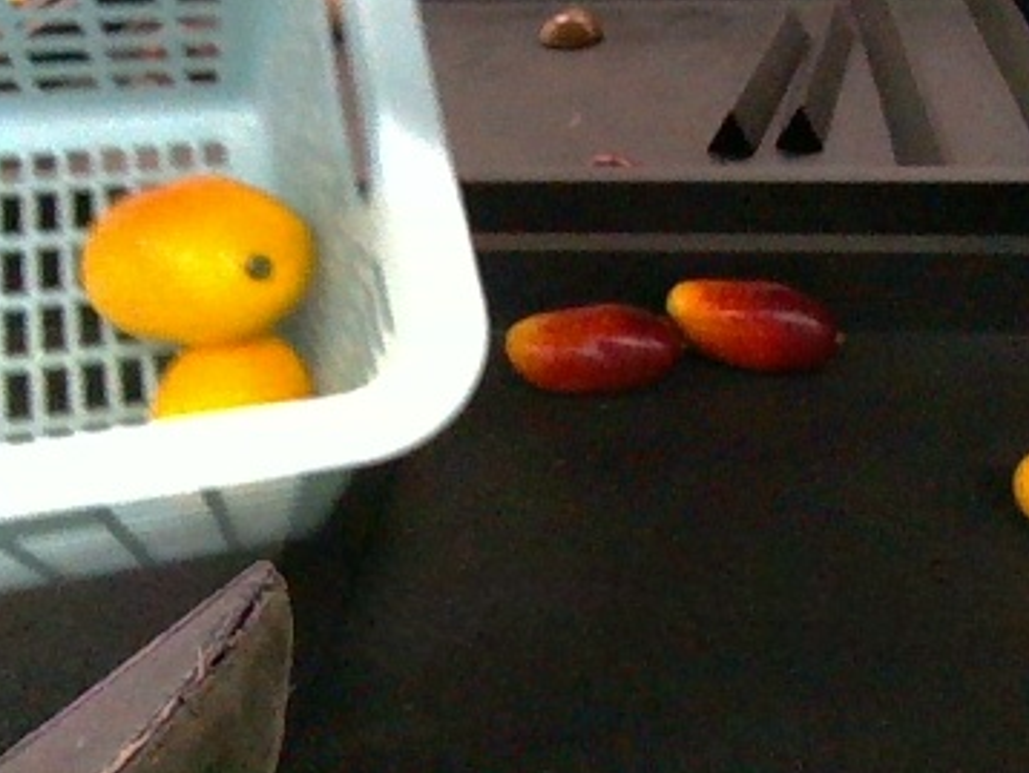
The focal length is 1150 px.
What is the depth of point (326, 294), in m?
0.418
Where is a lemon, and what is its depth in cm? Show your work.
Pixel: (228, 372)
Endpoints: (159, 386), (304, 364)
Span in the image = √((304 - 159)² + (386 - 364)²) = 147 px
Actual span ≈ 5.2 cm
Depth = focal length × actual span / span in the image = 1150 × 5.2 / 147 = 40.7 cm
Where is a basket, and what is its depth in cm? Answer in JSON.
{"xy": [93, 30], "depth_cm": 44.7}
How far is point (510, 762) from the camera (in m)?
0.558
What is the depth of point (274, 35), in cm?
45.2
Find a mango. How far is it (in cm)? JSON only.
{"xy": [199, 260], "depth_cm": 40.6}
